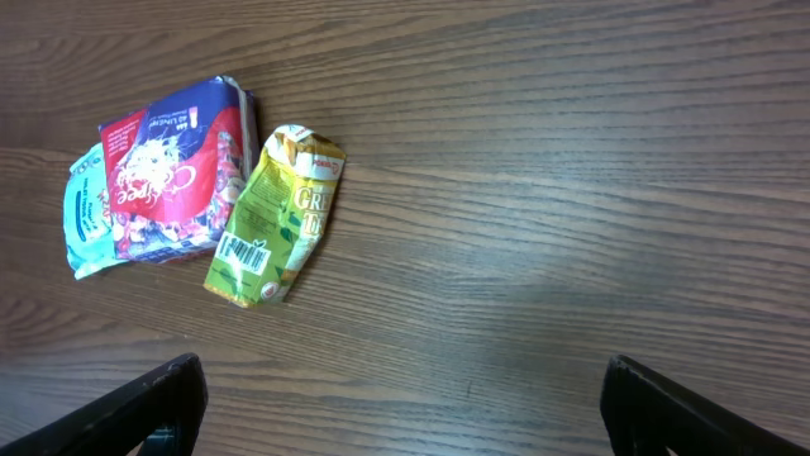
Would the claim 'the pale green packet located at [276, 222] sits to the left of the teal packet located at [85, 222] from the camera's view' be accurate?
No

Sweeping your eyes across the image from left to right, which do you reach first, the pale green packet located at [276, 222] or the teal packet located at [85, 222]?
The teal packet

